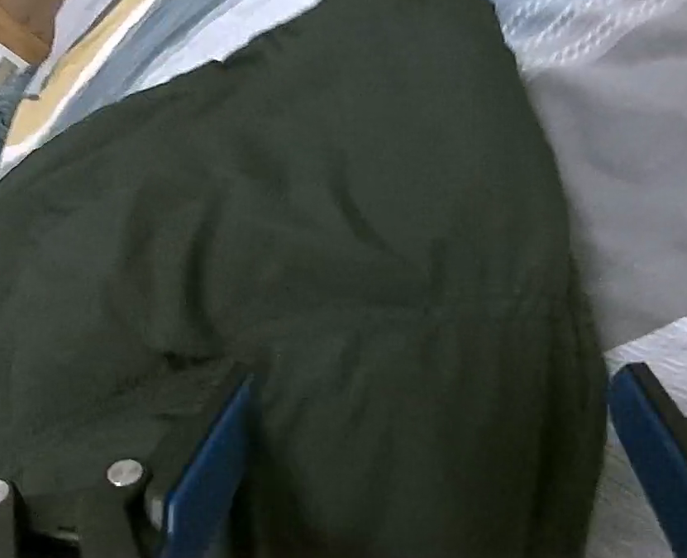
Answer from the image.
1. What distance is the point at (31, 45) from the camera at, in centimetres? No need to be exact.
134
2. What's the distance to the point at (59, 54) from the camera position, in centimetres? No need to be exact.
117
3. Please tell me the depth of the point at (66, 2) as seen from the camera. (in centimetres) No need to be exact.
116
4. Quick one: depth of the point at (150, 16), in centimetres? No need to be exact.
86
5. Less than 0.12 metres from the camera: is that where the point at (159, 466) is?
yep
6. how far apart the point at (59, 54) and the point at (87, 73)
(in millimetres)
277
